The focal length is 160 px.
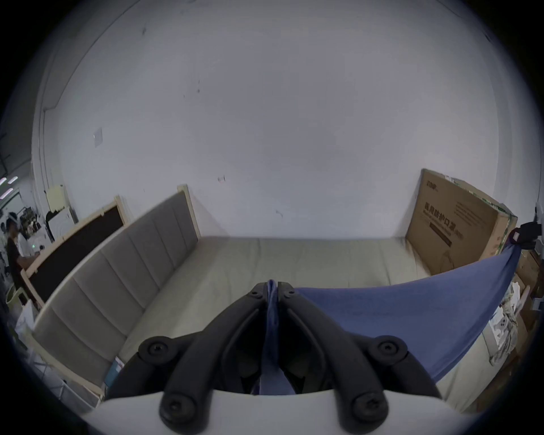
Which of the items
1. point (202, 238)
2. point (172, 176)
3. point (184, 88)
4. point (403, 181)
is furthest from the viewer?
point (202, 238)

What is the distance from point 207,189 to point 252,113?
0.515m

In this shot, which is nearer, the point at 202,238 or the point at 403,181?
the point at 403,181

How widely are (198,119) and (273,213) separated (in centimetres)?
71.3

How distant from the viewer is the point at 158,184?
95.0cm

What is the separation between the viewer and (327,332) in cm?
5.4

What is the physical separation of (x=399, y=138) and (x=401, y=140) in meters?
0.017

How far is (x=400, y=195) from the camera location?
79.6 cm

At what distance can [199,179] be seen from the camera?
910 mm

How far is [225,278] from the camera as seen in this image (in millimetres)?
730

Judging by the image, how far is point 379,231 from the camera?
3.034 ft

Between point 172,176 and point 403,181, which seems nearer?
point 403,181

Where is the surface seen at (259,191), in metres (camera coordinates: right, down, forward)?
(-0.073, -0.155, 0.904)

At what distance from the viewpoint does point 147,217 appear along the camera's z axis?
0.620 meters

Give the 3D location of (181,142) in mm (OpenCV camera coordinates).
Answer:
(-546, -459, 805)

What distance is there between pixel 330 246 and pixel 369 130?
693 millimetres

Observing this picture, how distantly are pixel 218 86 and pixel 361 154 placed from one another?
85.5cm

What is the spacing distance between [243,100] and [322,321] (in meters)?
0.914

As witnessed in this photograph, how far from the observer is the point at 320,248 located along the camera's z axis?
892 mm

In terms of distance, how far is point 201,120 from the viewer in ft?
2.426

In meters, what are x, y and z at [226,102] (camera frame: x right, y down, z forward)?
(-0.239, -0.608, 0.687)

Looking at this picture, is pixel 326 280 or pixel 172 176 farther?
pixel 172 176

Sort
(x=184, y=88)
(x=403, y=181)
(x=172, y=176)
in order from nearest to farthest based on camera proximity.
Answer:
(x=184, y=88), (x=403, y=181), (x=172, y=176)
